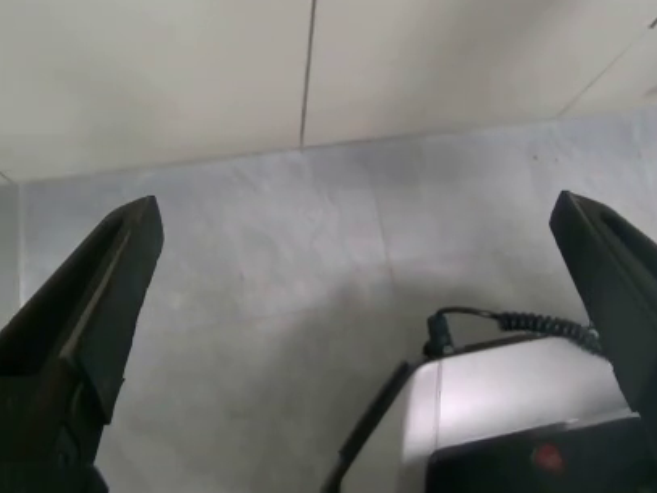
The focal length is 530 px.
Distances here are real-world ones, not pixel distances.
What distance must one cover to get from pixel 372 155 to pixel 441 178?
12.2 cm

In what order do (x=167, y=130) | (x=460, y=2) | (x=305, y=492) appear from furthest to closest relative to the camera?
(x=305, y=492) → (x=167, y=130) → (x=460, y=2)

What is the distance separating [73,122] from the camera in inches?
22.83

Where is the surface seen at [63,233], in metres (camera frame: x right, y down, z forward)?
(-0.403, -0.020, 0.792)

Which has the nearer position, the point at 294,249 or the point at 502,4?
the point at 502,4

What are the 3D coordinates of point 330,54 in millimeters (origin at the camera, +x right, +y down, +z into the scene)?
(1, -205, 561)

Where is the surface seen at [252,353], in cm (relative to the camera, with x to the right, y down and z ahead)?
(-11.3, 15.7, 77.8)

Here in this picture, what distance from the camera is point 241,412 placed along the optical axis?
754 millimetres

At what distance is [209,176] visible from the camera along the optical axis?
0.845 metres

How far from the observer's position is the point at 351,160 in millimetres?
880

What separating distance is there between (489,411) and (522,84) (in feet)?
1.402

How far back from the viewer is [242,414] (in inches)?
29.67

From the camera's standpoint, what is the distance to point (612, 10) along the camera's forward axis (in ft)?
1.913

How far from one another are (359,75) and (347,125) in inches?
4.75

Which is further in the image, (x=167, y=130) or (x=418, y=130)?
(x=418, y=130)

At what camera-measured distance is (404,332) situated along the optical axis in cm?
80.8

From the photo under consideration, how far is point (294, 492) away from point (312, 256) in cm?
33.9

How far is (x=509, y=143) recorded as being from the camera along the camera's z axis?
917mm

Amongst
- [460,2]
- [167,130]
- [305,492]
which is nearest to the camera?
[460,2]

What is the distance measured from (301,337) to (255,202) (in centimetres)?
22.4

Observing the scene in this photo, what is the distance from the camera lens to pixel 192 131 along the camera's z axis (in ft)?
2.164

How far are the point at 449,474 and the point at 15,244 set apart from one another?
0.663 metres

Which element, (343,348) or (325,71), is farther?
(343,348)
